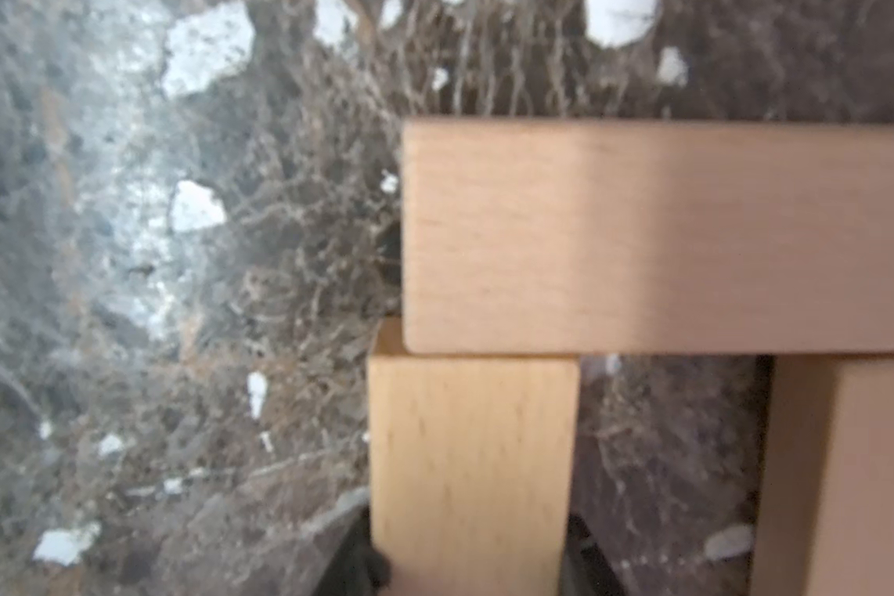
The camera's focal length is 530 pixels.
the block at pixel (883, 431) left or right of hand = right
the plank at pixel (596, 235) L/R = right
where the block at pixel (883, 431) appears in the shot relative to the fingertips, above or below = above
